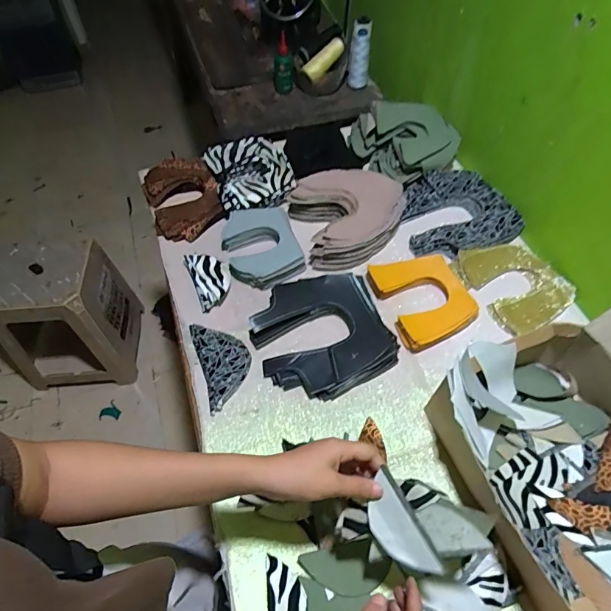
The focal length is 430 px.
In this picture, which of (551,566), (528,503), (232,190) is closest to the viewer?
(551,566)

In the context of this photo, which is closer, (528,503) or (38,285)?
(528,503)

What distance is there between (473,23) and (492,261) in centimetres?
40.0

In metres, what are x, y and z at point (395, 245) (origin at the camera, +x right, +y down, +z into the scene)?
(0.159, -0.104, 0.796)

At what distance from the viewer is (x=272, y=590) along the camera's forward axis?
1.478ft

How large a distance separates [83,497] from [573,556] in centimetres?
48.6

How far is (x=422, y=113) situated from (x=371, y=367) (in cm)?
53.5

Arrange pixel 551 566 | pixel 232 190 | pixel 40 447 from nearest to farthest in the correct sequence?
pixel 40 447 < pixel 551 566 < pixel 232 190

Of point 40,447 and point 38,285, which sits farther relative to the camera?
point 38,285

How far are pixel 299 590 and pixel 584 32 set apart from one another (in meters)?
0.75

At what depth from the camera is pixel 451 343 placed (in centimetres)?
65.5

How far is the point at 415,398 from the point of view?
59.2 centimetres

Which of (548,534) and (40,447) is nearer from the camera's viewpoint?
(40,447)

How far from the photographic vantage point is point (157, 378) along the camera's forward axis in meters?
1.39

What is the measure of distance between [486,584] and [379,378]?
270 mm

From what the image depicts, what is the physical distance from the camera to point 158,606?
11.47 inches

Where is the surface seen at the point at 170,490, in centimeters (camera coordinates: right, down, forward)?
(-11.9, 16.3, 35.8)

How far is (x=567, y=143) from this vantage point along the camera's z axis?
0.66 metres

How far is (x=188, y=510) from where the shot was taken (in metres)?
0.80

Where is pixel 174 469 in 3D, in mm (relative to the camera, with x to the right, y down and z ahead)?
(-116, 146, 362)

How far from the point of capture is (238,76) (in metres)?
1.08

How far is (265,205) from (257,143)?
0.13 m

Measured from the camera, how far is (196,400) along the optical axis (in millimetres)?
583
